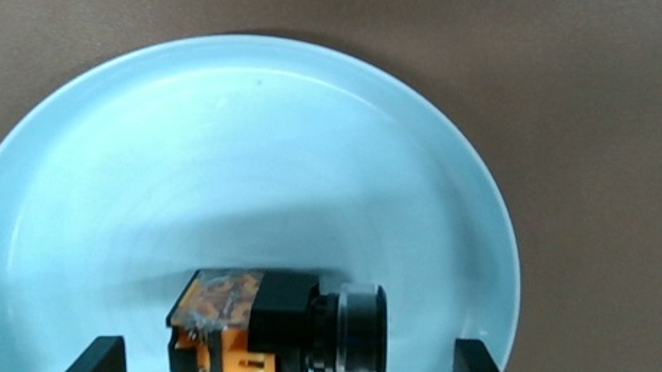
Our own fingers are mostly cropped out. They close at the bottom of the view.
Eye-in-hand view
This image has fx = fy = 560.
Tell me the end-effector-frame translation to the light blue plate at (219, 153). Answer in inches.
0.9 left, 2.5 up, 0.9 forward
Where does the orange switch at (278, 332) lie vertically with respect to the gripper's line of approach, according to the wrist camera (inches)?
0.4 up
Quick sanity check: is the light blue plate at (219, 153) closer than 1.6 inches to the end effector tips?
no
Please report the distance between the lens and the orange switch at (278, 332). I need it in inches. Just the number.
6.5
